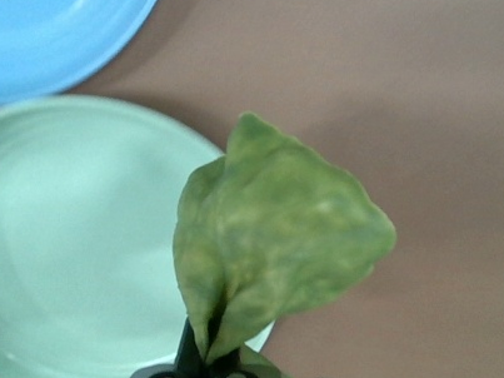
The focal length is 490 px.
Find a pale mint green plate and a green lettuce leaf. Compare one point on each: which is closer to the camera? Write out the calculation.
Pale mint green plate: at (38, 217), depth ≈ 26.6 cm
Green lettuce leaf: at (280, 230), depth ≈ 14.3 cm
Depths: 14.3 < 26.6
Closer: green lettuce leaf
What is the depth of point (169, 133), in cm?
23.6
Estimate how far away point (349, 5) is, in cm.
23.1
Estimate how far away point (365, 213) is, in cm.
14.8
